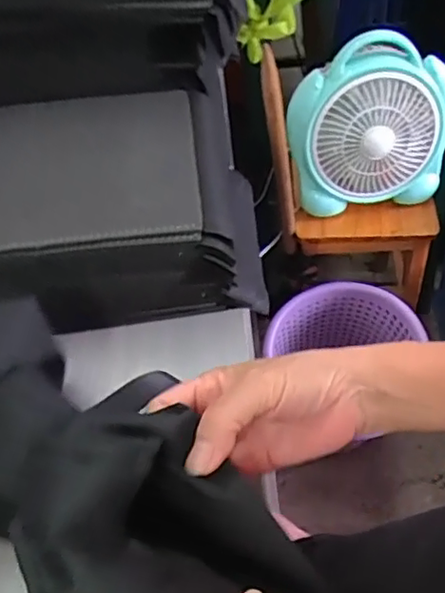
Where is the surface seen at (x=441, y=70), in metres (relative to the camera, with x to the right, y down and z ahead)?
(0.300, -0.298, 0.809)

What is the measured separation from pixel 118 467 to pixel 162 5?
33.5 cm

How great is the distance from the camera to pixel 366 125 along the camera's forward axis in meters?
0.835

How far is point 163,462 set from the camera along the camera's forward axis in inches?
11.73

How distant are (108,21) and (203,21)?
0.067 meters

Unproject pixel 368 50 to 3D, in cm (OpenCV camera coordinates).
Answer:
(19.3, -30.8, 78.8)

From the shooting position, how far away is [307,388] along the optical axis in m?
0.329

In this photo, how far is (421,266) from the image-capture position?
973 millimetres

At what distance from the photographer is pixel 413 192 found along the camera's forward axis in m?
0.908

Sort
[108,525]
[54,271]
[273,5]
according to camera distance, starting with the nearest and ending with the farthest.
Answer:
[108,525]
[54,271]
[273,5]

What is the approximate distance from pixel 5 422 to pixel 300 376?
157 millimetres

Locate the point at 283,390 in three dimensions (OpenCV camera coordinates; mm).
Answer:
(35, 53, 322)

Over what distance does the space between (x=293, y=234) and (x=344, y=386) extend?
619 millimetres

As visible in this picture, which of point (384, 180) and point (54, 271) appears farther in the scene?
point (384, 180)

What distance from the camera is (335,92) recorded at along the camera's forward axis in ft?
2.659

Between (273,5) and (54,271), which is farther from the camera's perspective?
(273,5)

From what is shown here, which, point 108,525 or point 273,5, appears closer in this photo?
point 108,525

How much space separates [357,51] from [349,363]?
56.6cm

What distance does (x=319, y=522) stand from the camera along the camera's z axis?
3.480 ft

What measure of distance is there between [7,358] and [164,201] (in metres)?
0.154

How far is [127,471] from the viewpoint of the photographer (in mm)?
275

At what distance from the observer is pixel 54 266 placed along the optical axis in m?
0.436

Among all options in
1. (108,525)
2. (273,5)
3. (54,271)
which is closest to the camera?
(108,525)
